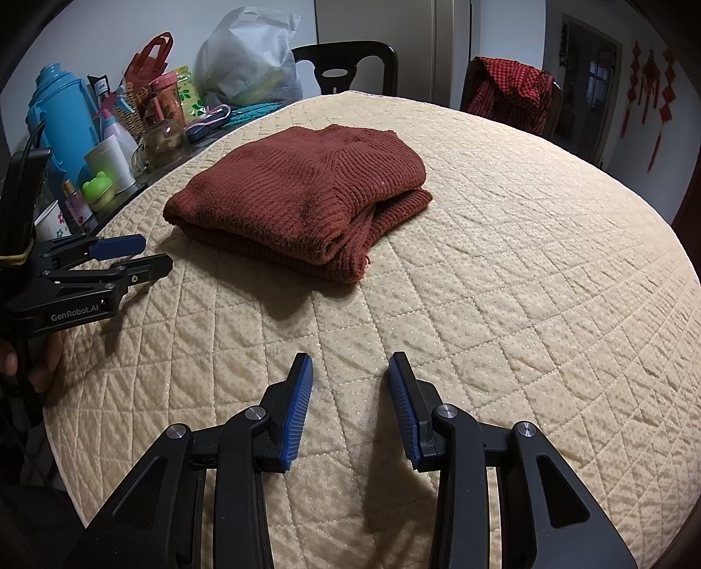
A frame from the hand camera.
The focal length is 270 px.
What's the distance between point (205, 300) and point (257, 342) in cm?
5 cm

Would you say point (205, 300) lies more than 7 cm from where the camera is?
yes

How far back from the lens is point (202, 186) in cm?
17 cm

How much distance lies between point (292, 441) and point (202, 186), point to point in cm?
19 cm

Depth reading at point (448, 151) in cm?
29 cm

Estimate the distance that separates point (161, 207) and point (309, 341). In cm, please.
25 cm

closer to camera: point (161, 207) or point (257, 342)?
point (257, 342)

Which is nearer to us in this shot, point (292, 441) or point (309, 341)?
point (292, 441)

